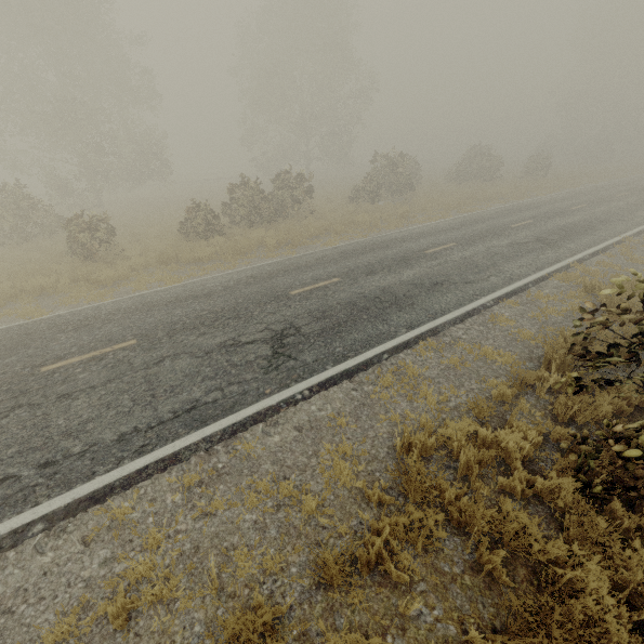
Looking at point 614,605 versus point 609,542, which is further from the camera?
point 609,542

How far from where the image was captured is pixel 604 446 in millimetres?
4852

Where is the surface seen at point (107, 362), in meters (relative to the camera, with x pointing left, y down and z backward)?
(4.36, 0.82, -6.97)

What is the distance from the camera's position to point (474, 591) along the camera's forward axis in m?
3.44

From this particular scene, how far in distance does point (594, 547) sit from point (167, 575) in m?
4.42

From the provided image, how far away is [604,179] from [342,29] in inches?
1066

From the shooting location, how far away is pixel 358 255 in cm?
1290

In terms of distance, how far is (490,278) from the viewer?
33.9 feet

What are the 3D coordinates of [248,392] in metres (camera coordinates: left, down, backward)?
(1.29, 1.23, -6.04)

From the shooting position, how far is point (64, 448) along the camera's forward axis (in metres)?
5.00

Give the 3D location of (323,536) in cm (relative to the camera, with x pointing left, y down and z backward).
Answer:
(-1, 244, -392)

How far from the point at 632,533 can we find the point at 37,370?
31.6 feet

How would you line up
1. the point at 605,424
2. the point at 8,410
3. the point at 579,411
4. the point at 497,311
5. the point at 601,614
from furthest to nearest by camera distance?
the point at 497,311 → the point at 8,410 → the point at 579,411 → the point at 605,424 → the point at 601,614

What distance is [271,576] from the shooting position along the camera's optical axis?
11.7ft

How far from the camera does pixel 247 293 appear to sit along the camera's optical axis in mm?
9992

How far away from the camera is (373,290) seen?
9756 millimetres

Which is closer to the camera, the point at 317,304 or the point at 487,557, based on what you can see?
the point at 487,557

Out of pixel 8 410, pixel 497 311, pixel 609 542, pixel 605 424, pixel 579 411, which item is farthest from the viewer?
pixel 497 311

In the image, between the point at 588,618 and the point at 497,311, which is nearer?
the point at 588,618

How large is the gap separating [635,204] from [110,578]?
26.4 metres
